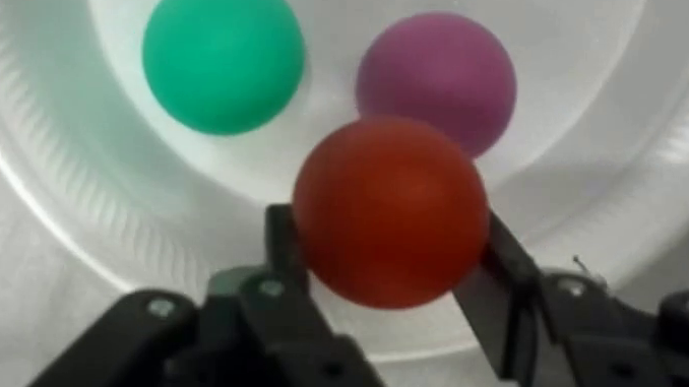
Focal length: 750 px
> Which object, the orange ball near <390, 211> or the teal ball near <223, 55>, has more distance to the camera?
The teal ball
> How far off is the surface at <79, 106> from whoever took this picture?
0.189 meters
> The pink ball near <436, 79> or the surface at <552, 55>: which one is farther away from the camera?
The surface at <552, 55>
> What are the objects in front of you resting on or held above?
A white, round dish with a ridged rim
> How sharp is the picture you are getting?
The picture is rather soft and blurry, with little fine detail.
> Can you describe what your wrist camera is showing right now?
I see a reddish-orange ball between my black gripper fingers, above a white plate or shallow dish with a ridged rim. A green ball and a purple-pink ball are also in view over the dish. The dish sits on a pale surface.
